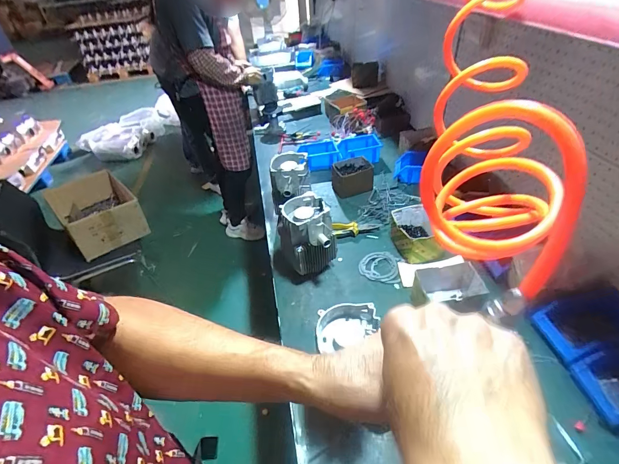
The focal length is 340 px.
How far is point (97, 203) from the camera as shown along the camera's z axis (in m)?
1.649

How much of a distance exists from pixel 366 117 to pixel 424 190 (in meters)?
1.424

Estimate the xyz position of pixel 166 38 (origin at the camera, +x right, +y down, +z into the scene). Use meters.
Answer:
(-0.599, -0.808, 1.410)

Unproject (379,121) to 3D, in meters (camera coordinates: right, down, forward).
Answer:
(0.324, -0.510, 1.554)

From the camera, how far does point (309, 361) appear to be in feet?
1.019

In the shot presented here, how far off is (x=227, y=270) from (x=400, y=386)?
79.70 inches

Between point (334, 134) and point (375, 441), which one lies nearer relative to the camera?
point (375, 441)

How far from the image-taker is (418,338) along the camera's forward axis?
0.203 m

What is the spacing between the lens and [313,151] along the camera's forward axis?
1.415 meters

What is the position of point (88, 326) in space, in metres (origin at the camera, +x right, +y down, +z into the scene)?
(-0.195, 0.084, 0.298)

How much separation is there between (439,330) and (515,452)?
69mm

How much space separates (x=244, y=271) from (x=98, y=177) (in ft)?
3.027

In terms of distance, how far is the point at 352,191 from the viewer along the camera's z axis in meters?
1.250

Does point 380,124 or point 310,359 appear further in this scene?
point 380,124

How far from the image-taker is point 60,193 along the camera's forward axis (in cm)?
164.1

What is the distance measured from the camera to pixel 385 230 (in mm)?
1119

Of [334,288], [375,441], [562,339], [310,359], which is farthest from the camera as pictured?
[334,288]

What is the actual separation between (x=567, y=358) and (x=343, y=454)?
0.507 m

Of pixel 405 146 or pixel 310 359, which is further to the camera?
pixel 405 146

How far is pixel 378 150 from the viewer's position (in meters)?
1.426

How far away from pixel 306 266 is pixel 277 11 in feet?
7.107

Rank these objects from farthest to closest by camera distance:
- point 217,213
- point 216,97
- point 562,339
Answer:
point 217,213, point 216,97, point 562,339

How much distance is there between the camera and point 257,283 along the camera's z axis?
6.528ft
